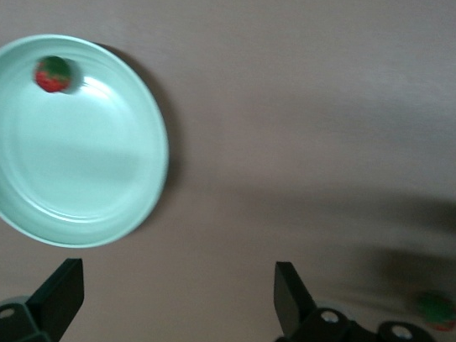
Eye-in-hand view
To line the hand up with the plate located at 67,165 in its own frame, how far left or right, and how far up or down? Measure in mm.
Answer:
The gripper should go 121 mm to the left and 40 mm up.
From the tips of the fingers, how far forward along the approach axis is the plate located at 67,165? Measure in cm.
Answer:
16.0 cm.
